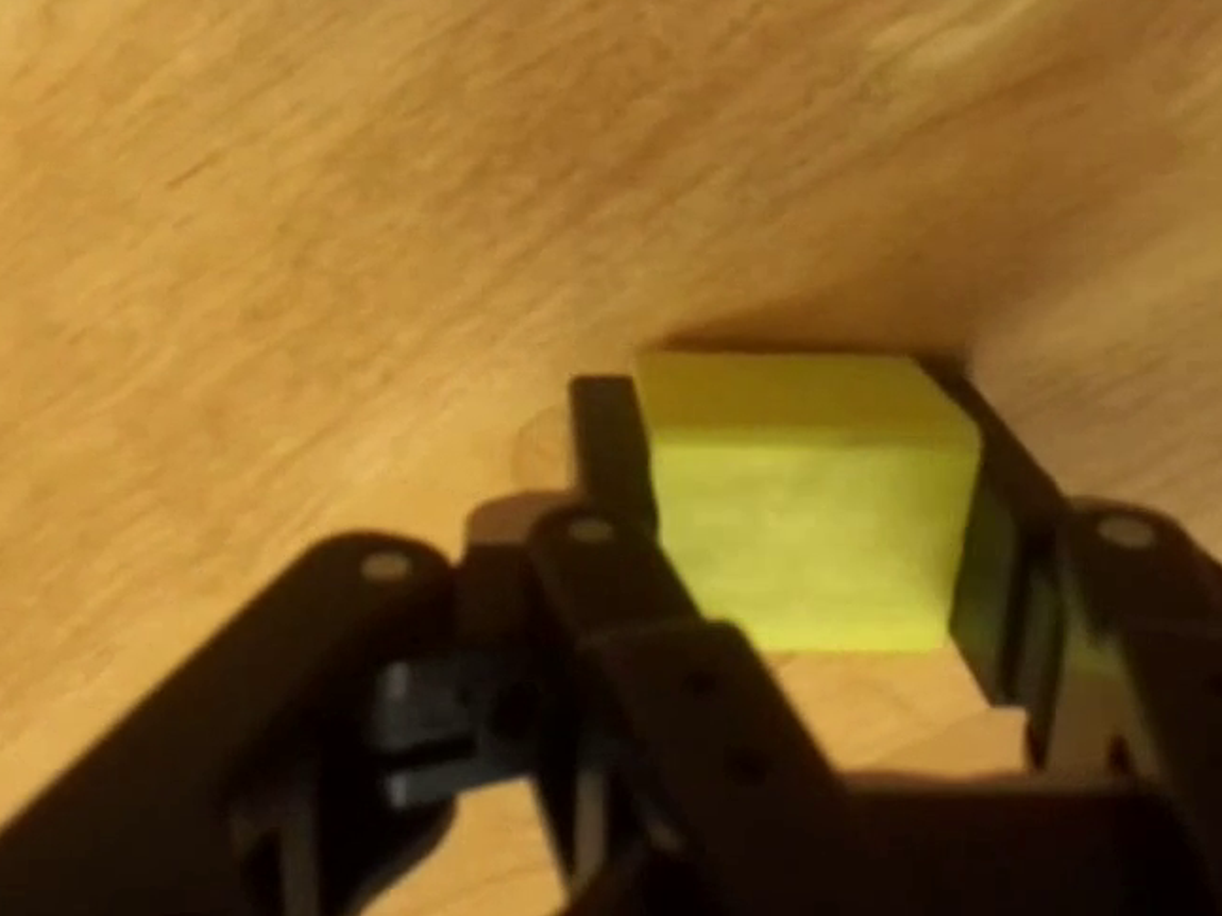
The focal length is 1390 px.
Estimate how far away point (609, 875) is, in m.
0.09
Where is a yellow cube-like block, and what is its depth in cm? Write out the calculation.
Pixel: (814, 537)
Edges: (805, 652), (809, 353)
Size in the image = sqrt((809 - 805)^2 + (652 - 353)^2) = 299 px
Actual size ≈ 3.5 cm
Depth = focal length * actual size / size in the image = 1390 * 3.5 / 299 = 16.3 cm
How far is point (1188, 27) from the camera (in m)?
0.14
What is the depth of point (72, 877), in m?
0.08
